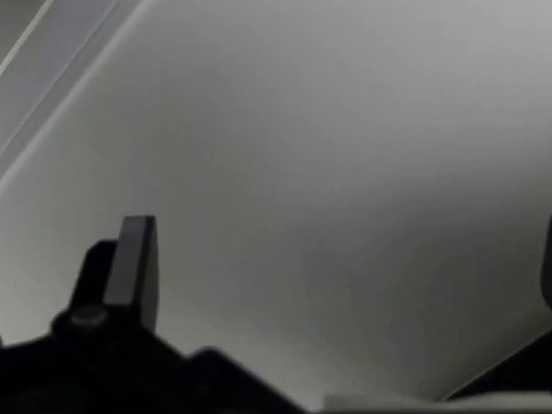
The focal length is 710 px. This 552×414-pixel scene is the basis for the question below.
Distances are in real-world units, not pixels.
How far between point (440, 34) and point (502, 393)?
0.20m

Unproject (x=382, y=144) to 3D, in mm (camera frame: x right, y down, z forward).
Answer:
(46, -28, 315)

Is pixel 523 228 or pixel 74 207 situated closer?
pixel 74 207

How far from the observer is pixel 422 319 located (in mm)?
392

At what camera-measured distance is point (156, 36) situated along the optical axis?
26.7cm

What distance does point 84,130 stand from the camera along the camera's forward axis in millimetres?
289

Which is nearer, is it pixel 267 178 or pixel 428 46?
pixel 428 46

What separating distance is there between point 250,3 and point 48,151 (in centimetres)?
10.6

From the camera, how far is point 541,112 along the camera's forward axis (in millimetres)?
315

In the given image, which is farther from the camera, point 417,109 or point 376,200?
point 376,200

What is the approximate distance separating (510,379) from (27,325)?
0.25 m

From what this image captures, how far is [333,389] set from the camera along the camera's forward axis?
16.62 inches

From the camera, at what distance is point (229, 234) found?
0.34 meters

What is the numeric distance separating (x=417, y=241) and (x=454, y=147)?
0.06 metres

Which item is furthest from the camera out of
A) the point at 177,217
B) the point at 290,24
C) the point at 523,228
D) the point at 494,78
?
the point at 523,228

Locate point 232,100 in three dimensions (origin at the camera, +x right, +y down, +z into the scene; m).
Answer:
(-0.018, -0.044, 0.290)

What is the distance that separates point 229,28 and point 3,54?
0.34 m

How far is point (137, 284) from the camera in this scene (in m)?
0.13

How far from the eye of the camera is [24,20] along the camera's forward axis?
0.56 meters

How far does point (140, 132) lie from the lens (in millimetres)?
294

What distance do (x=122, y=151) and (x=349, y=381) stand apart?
0.20 meters

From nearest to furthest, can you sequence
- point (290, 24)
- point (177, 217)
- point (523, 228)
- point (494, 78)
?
point (290, 24) < point (494, 78) < point (177, 217) < point (523, 228)

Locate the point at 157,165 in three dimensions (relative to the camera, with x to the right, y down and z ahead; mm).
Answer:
(-52, -18, 306)
